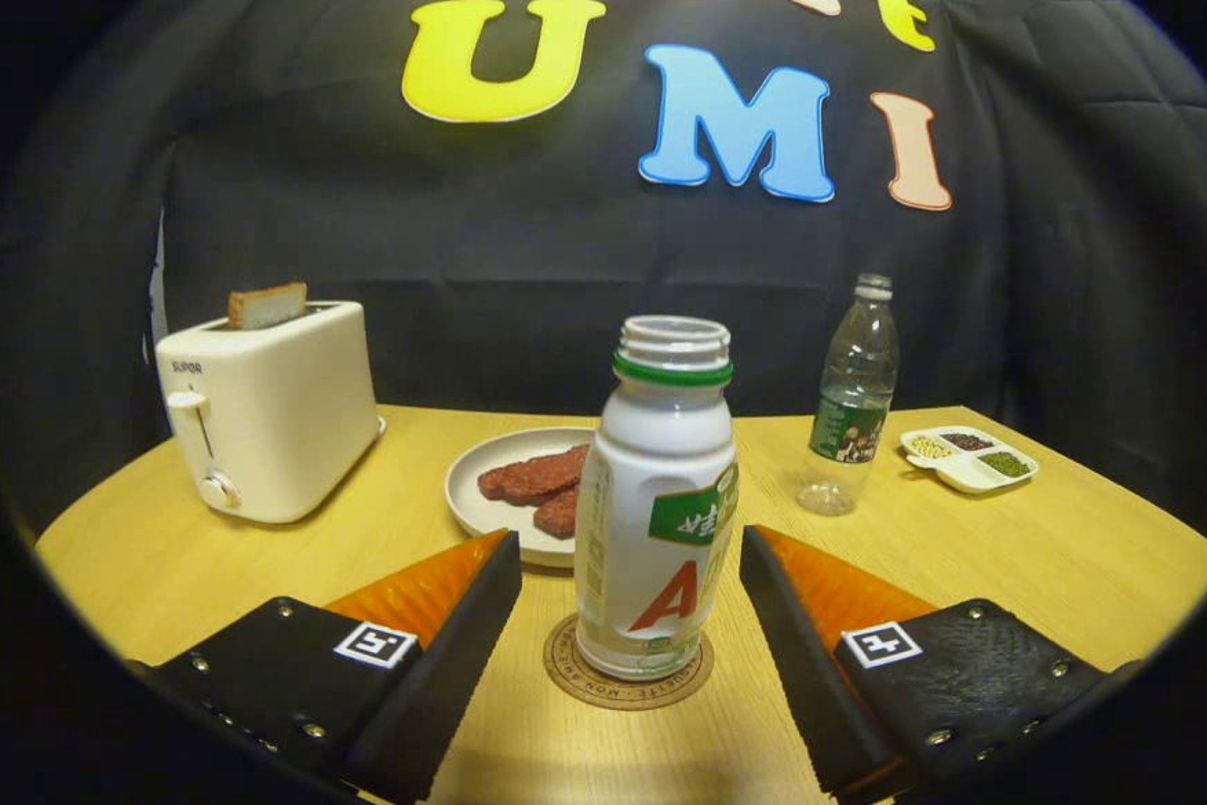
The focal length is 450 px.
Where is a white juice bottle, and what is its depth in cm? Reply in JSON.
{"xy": [657, 502], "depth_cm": 12.5}
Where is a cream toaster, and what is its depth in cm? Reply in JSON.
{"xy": [277, 422], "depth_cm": 23.2}
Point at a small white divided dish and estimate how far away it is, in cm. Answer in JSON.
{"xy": [963, 470], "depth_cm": 37.6}
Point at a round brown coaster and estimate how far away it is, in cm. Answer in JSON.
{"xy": [608, 691], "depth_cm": 16.4}
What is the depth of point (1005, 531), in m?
0.28
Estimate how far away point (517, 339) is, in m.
0.58
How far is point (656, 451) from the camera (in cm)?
12.5
